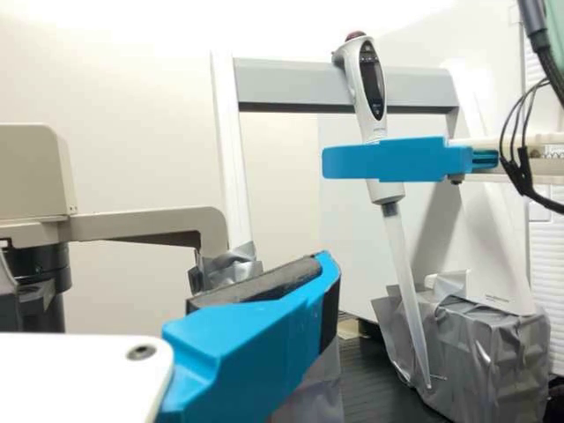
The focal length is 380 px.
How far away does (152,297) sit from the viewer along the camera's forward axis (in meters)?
1.01

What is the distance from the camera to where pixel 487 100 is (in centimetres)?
43.9

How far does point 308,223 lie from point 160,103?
0.52 m

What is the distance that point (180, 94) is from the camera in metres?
1.02

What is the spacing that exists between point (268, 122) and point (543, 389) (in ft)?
2.90

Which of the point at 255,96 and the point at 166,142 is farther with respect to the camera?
the point at 166,142

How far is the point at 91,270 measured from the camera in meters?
0.98

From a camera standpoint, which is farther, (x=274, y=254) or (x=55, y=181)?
(x=274, y=254)

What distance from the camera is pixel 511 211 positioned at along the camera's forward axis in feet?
1.38

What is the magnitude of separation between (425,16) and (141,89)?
0.73 m

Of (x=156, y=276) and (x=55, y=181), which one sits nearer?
(x=55, y=181)

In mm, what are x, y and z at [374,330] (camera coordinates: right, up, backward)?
(154, -201, -650)

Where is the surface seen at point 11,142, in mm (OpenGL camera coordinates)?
(-187, 48, -269)

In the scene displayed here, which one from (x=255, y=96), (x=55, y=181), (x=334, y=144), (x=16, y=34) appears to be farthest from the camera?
(x=16, y=34)

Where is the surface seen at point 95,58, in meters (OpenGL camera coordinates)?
(-0.462, 0.380, -0.963)

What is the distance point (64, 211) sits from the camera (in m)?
0.28

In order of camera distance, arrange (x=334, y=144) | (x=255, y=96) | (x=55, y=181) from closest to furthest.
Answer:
(x=55, y=181) → (x=255, y=96) → (x=334, y=144)

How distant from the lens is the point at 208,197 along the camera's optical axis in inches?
41.36

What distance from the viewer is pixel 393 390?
0.48 m

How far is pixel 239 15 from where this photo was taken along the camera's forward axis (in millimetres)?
1063

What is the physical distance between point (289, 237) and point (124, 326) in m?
0.49

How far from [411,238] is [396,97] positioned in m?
0.20

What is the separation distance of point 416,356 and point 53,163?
1.362 ft
